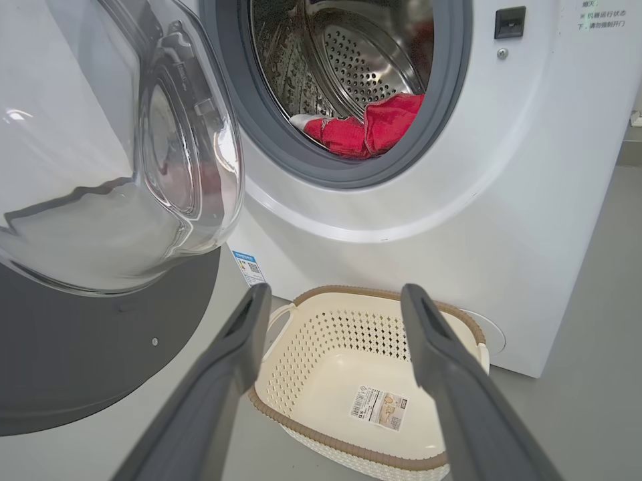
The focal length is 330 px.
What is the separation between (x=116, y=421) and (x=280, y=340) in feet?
1.278

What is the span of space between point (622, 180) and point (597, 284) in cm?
45.3

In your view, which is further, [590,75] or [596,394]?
[596,394]

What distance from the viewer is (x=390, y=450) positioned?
45.0cm

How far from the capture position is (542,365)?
1.507ft

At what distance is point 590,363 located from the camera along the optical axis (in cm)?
49.9

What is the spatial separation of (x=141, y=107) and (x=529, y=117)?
0.329 metres

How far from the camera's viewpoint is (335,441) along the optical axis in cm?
35.0

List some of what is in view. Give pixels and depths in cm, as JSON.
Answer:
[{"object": "basket", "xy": [366, 293], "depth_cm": 52.7}]

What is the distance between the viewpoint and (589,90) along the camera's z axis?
259 mm

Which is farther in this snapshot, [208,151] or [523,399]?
[523,399]

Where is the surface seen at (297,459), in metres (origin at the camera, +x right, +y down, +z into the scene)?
(-0.037, 0.337, 0.476)

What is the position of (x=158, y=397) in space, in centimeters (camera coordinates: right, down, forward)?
(-32.3, 31.1, 62.5)

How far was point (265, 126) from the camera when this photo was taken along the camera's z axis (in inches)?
21.11

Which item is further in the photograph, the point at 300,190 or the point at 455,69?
the point at 300,190

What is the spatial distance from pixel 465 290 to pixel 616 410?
28.5 centimetres

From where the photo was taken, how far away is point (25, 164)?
0.650 feet

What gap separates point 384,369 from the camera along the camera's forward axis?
1.861ft
